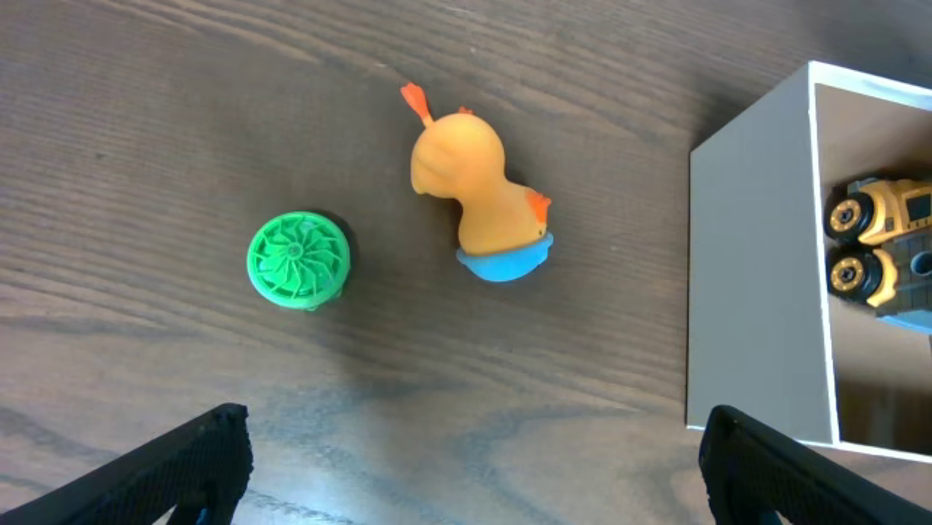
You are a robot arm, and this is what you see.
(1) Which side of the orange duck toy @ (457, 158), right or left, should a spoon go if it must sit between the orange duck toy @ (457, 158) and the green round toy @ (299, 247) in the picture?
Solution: left
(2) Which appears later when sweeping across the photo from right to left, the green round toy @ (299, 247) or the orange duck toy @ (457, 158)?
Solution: the green round toy
